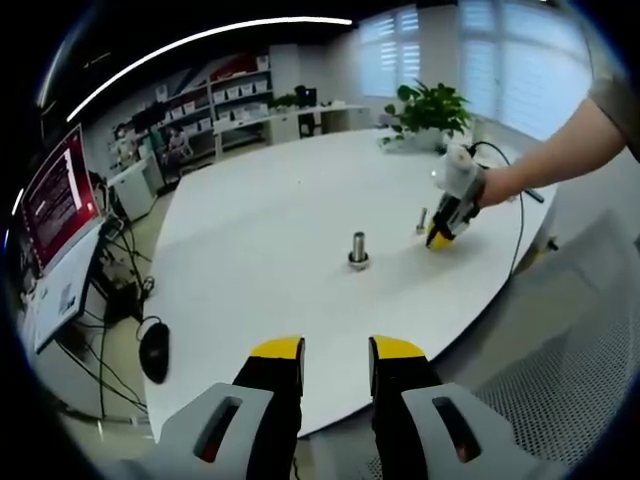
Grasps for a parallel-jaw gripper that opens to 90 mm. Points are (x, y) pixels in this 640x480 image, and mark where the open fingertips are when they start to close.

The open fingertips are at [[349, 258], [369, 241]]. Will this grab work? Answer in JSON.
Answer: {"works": true}

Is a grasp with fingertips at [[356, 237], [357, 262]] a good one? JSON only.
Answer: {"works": true}

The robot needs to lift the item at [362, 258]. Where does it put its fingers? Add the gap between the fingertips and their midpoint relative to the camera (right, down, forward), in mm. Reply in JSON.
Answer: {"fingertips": [[346, 255], [370, 243]], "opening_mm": 51, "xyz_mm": [42, 8, 355]}

